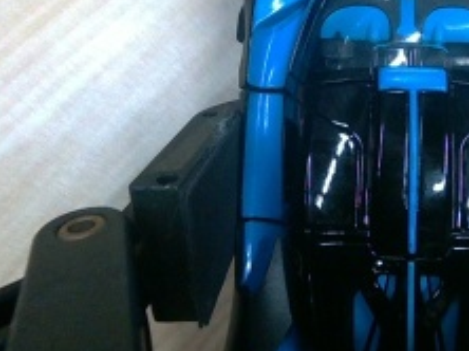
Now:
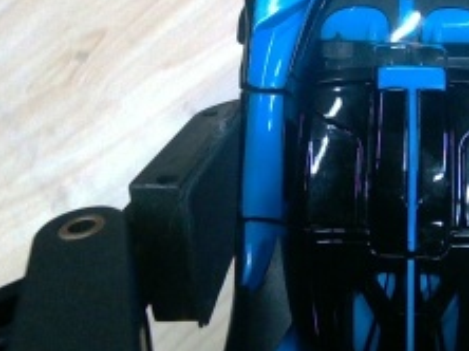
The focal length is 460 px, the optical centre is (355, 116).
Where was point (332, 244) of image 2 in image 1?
moved
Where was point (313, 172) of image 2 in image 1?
moved
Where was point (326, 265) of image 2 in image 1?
moved
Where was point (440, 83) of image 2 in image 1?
moved
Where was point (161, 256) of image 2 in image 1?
on the gripper
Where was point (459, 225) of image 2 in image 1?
moved
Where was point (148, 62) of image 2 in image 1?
out of view
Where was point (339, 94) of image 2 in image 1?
moved
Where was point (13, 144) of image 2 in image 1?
out of view
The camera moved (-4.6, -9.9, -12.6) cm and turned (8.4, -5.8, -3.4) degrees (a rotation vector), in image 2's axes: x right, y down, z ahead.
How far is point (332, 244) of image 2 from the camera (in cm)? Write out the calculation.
In image 1: it moved, so can't triangulate
Depth ≈ 7.8 cm
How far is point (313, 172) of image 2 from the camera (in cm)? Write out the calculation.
In image 1: it moved, so can't triangulate
Depth ≈ 8.0 cm
